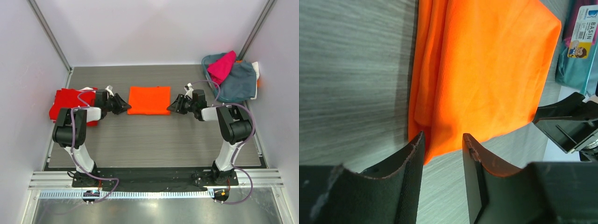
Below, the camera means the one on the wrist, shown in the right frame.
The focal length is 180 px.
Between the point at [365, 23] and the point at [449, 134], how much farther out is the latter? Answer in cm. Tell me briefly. It's 5.7 centimeters farther away.
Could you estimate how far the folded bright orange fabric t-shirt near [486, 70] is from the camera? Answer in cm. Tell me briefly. Around 19.6 centimeters.
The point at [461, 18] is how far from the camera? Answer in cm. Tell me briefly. Somewhere near 14.6 centimeters.
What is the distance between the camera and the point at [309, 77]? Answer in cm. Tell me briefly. The point at [309, 77] sits about 10.0 centimeters away.
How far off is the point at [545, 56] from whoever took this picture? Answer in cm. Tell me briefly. Maybe 30.2 centimeters.
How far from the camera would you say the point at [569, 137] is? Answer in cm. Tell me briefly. That's 31.1 centimeters.
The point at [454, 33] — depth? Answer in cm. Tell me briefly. 14.6 centimeters, roughly.
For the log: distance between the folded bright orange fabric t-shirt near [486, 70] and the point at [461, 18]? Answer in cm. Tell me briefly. Best guess: 6.6 centimeters.
